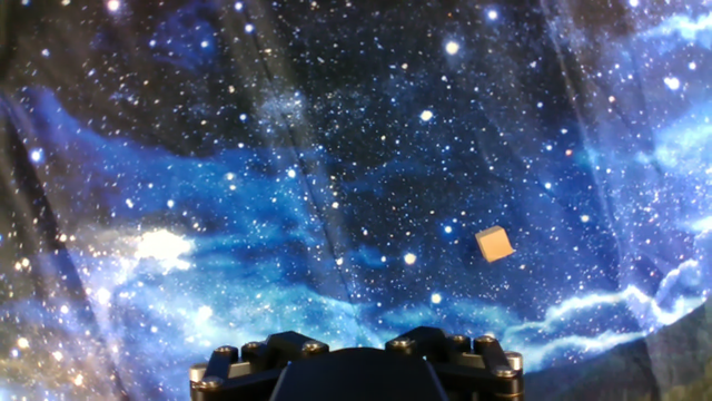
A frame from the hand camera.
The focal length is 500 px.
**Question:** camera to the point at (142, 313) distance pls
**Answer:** approximately 41.1 centimeters

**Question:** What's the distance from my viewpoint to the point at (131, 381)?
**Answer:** approximately 41.8 centimeters

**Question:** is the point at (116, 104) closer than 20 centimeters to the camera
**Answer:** no

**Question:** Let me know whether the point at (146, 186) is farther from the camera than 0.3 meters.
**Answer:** yes

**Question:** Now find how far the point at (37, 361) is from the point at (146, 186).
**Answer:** approximately 17.7 centimeters

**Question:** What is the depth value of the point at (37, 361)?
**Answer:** approximately 41.9 centimeters

